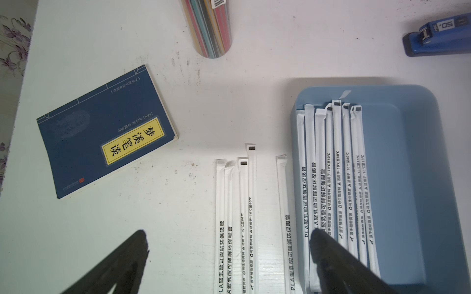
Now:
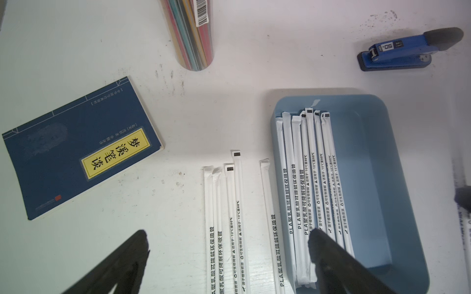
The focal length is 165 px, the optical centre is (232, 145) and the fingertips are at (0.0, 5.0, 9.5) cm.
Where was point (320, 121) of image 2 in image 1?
[348, 115]
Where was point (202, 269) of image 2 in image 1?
[211, 261]
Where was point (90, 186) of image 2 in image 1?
[109, 171]
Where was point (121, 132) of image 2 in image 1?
[138, 120]
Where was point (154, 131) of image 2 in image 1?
[168, 121]
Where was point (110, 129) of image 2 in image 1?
[127, 117]
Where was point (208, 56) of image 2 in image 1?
[226, 42]
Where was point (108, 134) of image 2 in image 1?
[126, 122]
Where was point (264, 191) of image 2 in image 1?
[279, 189]
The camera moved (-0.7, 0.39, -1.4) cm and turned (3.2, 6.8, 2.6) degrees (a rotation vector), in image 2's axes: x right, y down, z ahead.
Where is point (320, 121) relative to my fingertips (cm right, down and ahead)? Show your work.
Match in image 1: (348, 115)
Lens distortion: small
Without the rotation = (348, 115) rotated by (-3.2, -6.8, -2.6) degrees = (319, 122)
Disparity in x = 319 - 320 = -1 px, too small to triangulate
Depth by eye ≈ 28.4 cm
Right of the camera ≈ 15.0 cm
Down from the camera ≈ -3.8 cm
Offset = (right, down, depth) - fingertips = (15.0, -3.8, 28.4) - (0.0, 5.0, 9.5) = (15.0, -8.8, 18.9) cm
Between the fingers? no
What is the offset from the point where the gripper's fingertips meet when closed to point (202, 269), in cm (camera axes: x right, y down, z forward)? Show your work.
Match in image 1: (211, 261)
Lens distortion: small, but non-square pixels can throw off triangulation
Depth by eye ≈ 23.0 cm
Right of the camera ≈ -4.2 cm
Down from the camera ≈ 16.2 cm
Offset = (right, down, depth) - fingertips = (-4.2, 16.2, 23.0) - (0.0, 5.0, 9.5) = (-4.2, 11.2, 13.5) cm
Between the fingers? no
